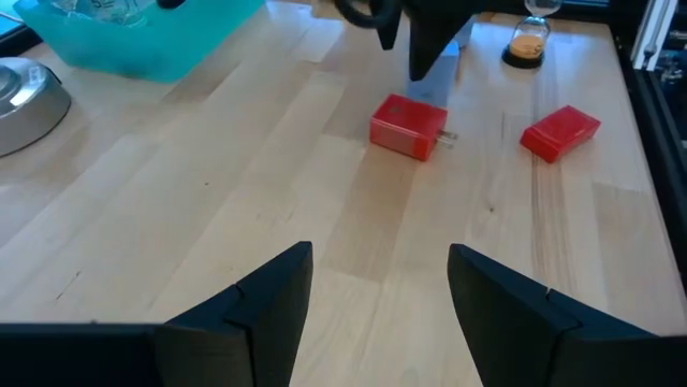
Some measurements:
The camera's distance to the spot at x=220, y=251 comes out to 25.3cm.
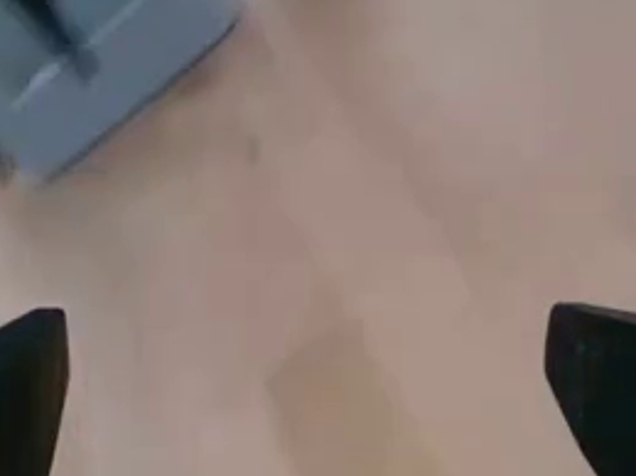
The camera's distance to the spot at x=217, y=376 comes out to 33.8cm.
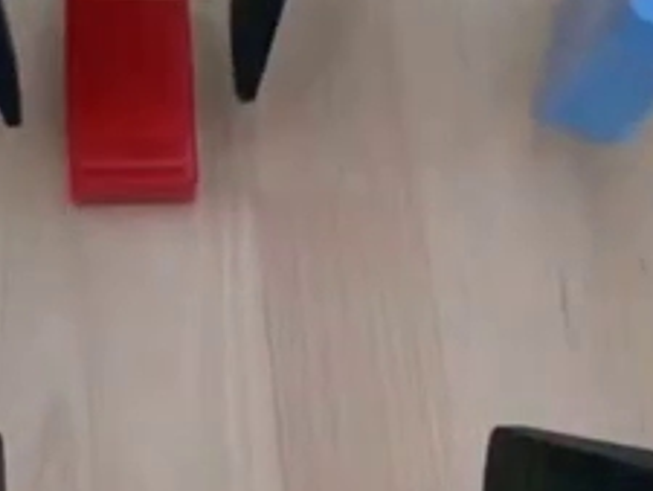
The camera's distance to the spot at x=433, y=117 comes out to 28.4cm.
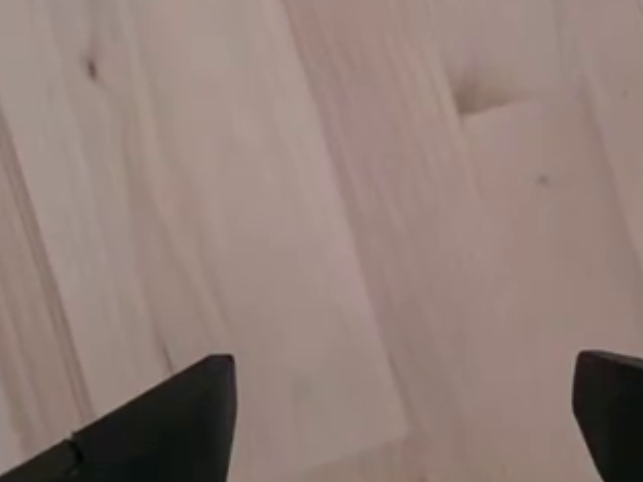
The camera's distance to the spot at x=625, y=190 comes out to 22.9cm.
